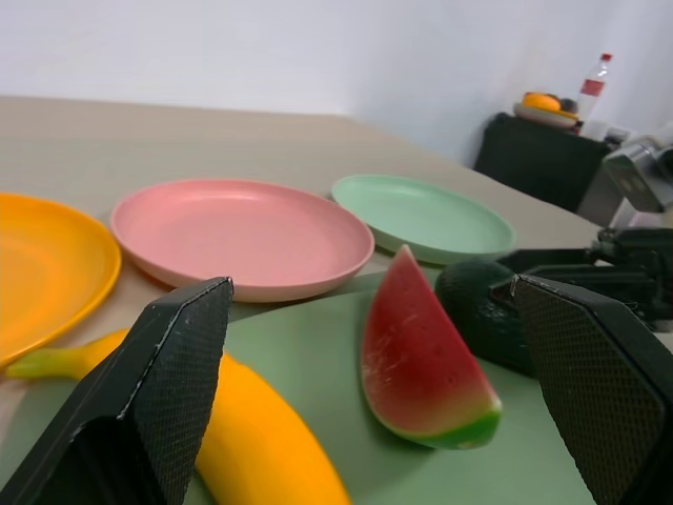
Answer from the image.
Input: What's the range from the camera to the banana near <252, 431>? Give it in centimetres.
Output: 14.2 centimetres.
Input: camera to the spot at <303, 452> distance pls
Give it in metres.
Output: 0.138 metres.
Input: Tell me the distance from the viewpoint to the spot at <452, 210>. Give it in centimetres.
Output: 48.9 centimetres.
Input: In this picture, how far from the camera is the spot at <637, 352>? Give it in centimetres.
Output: 6.3 centimetres.
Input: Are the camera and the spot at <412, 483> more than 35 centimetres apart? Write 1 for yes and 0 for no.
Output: 0
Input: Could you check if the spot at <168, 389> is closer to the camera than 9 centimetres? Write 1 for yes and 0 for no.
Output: 1
